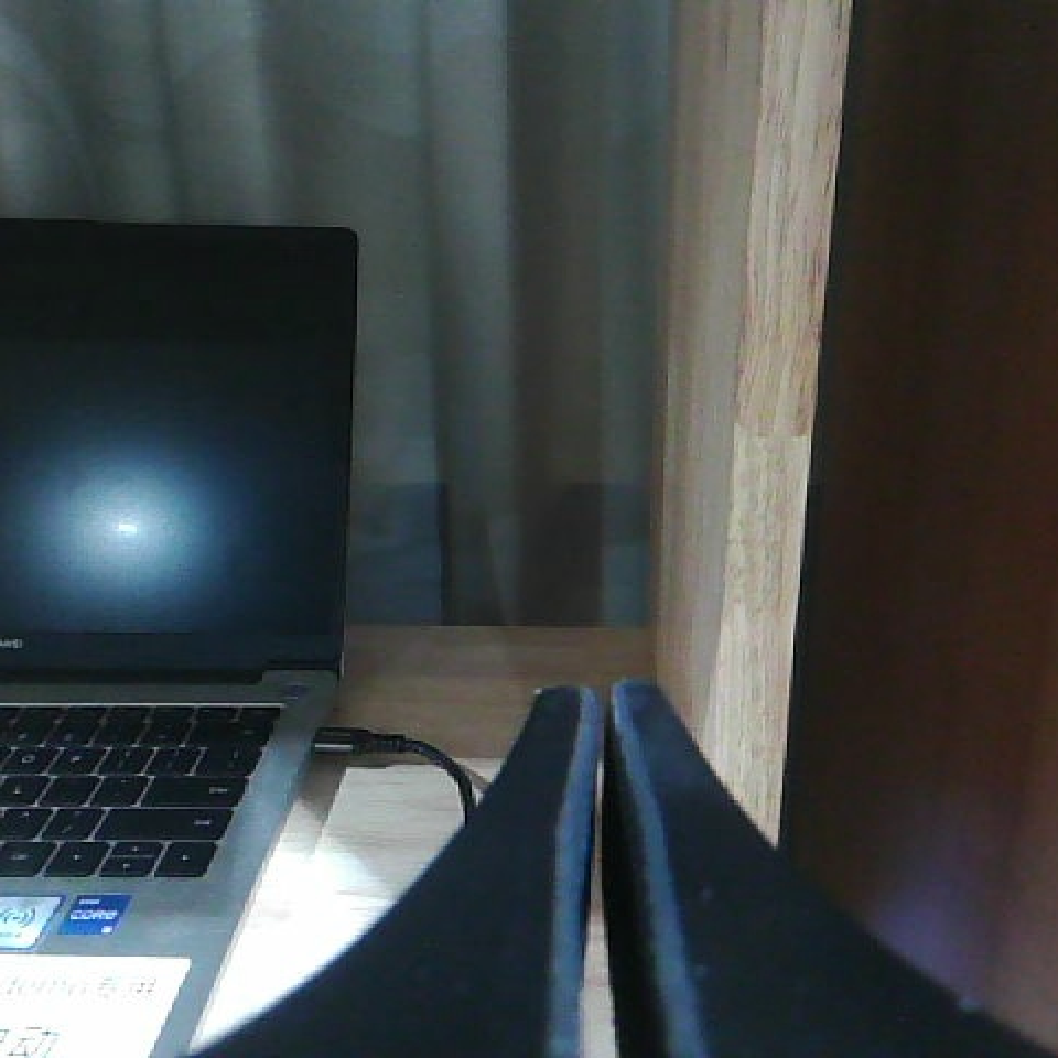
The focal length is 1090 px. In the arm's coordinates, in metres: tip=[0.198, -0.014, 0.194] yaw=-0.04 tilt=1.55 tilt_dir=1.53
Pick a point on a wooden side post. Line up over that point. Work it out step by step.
Wooden side post: pixel (752, 397)
Spot straight below the gripper: below the picture
Offset right in the picture ≈ 0.038 m
Offset up in the picture ≈ 0.138 m
Picture right, in the arm's axes = (cos(yaw), sin(yaw)) = (cos(-0.04), sin(-0.04)) = (0.999, -0.040)
Picture up, in the arm's axes = (-sin(yaw), cos(yaw)) = (0.040, 0.999)
Move = offset right × picture right + offset up × picture up = 0.038 × (0.999, -0.040) + 0.138 × (0.040, 0.999) = (0.043, 0.136) m
Target = tip + move = (0.198, -0.014) + (0.043, 0.136) = (0.241, 0.122) m
Distance to move = √(0.043² + 0.136²) = 0.143 m
Lined up already (within 0.02 m)? 0.143 ≥ 0.02, so no
